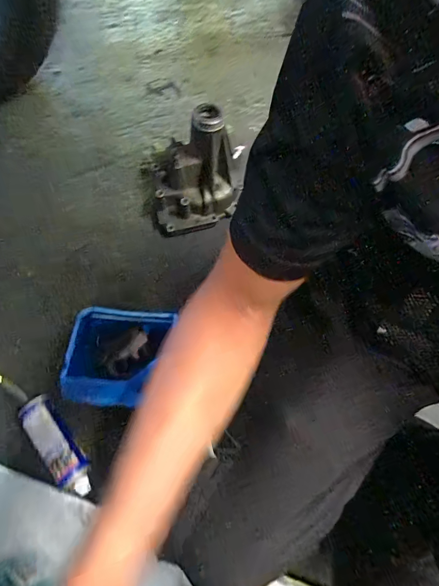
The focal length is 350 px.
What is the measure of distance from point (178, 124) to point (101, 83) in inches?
11.02

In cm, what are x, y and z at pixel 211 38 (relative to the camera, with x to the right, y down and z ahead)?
(-2.8, -85.2, 108.0)

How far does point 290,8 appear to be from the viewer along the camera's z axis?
1326 mm

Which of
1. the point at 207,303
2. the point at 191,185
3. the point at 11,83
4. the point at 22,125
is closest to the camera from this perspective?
the point at 207,303

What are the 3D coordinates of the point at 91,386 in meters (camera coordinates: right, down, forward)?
(-0.211, 0.152, 0.590)

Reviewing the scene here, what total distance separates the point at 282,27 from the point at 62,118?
36.98 inches

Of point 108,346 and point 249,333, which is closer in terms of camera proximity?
point 249,333

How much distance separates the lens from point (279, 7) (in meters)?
1.298

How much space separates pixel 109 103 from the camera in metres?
1.000

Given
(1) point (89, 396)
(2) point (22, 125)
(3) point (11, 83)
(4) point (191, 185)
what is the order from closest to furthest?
(1) point (89, 396), (4) point (191, 185), (3) point (11, 83), (2) point (22, 125)

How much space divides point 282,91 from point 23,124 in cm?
111.2

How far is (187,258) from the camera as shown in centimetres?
84.2

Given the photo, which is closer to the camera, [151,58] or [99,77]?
[99,77]

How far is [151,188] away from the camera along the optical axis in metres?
0.812

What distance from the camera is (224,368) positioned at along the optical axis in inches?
13.27

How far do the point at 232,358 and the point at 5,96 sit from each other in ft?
3.546

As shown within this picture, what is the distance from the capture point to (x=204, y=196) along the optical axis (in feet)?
2.518

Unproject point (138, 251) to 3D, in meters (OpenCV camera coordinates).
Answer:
(-0.187, -0.097, 0.795)

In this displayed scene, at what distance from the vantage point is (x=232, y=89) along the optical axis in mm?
1064

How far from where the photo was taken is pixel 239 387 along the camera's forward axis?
1.111ft

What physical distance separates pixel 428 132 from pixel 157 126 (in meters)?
0.929

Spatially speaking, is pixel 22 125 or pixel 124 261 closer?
pixel 124 261

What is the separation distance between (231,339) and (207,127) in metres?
0.480
